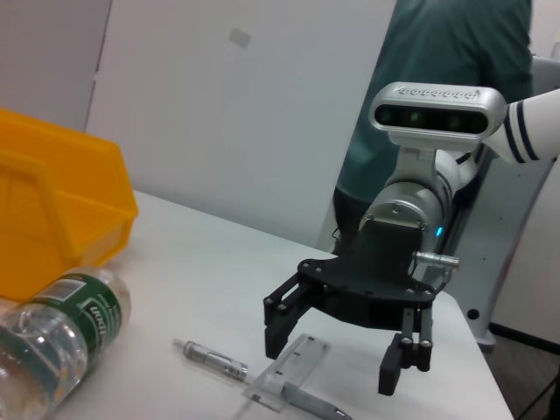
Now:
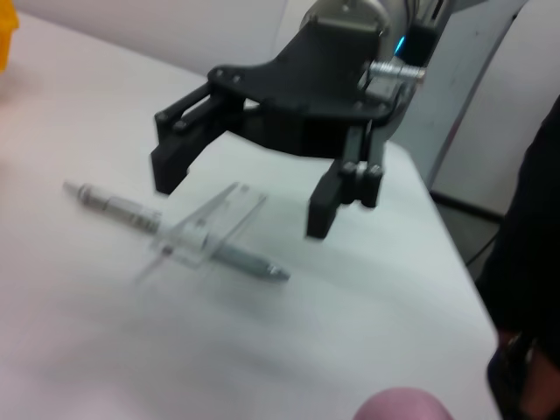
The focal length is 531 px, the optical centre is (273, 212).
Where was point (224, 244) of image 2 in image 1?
[298, 390]
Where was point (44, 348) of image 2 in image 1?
out of view
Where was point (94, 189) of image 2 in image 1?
[196, 346]
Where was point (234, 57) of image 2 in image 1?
[295, 216]
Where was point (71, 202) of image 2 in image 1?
[178, 355]
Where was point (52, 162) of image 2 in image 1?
[162, 321]
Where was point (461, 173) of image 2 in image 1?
[520, 306]
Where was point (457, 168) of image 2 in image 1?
[515, 301]
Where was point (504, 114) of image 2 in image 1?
[557, 247]
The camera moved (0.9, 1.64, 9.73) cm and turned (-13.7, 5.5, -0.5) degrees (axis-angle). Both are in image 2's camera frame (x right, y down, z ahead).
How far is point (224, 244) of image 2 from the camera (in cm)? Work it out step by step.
Match in image 1: (298, 390)
Lens distortion: small
Corrected for the turn = (298, 390) rotated by (13.7, -5.5, 0.5) degrees = (246, 257)
Parallax in x = 246 - 224 = 22 px
Pixels from centre = 246 - 273 = -27 px
Depth = (focal length · move right - pixels from centre · move ahead) / parallax = (531 · 0.9 - (-27) · 9.73) / 22 = (477.9 - (-262.71)) / 22 = 740.61 / 22 = 33.7 cm
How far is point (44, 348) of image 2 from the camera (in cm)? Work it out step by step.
Match in image 1: out of view, so can't triangulate
Depth ≈ 22.9 cm
